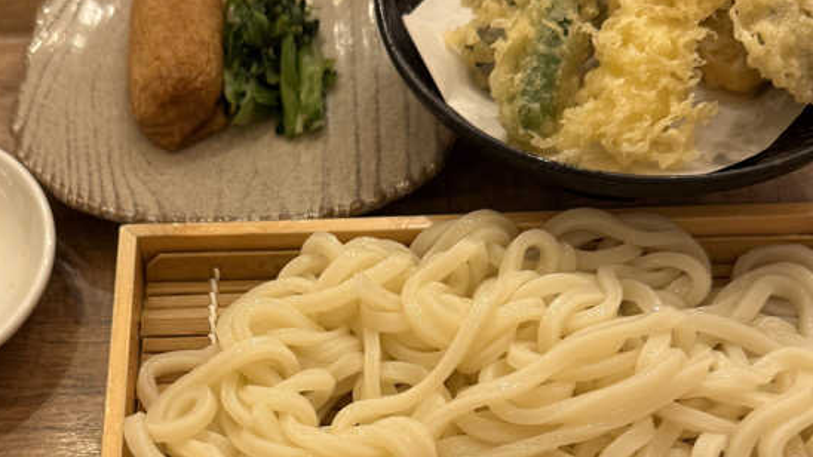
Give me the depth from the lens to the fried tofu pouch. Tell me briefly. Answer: It's about 53 cm away.
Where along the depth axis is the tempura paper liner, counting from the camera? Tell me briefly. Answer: I'd say 50 cm.
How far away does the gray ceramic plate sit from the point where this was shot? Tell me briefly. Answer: The gray ceramic plate sits about 54 cm away.
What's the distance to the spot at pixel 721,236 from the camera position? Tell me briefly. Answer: It's about 49 cm away.
